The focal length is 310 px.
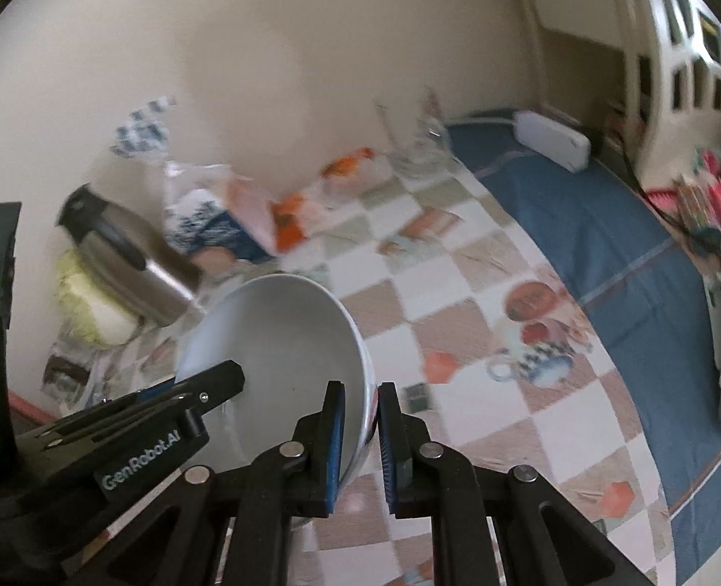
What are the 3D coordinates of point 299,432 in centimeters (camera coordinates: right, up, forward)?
(-1.9, -4.4, 8.8)

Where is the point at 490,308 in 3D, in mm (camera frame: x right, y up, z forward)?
(118, -13, 262)

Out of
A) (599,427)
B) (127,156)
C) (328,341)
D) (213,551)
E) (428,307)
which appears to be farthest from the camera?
(127,156)

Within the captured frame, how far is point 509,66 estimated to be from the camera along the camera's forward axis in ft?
1.269

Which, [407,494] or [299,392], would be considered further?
[299,392]

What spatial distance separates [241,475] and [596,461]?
0.785ft

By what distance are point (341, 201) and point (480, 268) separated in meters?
0.227

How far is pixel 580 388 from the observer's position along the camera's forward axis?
19.0 cm

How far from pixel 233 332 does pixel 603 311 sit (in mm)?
292

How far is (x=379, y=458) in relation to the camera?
0.225 meters

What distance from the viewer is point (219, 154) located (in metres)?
0.427

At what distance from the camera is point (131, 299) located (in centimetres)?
39.7

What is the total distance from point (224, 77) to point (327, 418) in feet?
1.568

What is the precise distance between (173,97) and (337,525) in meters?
0.574

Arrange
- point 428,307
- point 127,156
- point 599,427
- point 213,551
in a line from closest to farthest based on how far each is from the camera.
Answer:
point 213,551
point 599,427
point 428,307
point 127,156

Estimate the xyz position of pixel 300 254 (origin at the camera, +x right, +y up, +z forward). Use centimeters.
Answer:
(-8.0, 5.2, 40.5)

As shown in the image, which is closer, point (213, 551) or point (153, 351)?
point (213, 551)

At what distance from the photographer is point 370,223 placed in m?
0.388

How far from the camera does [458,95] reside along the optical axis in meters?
0.430

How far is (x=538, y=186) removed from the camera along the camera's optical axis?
31.7 centimetres

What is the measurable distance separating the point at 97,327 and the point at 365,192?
51.9cm

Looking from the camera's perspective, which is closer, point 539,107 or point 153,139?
point 153,139

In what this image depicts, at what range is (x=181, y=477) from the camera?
0.059 m
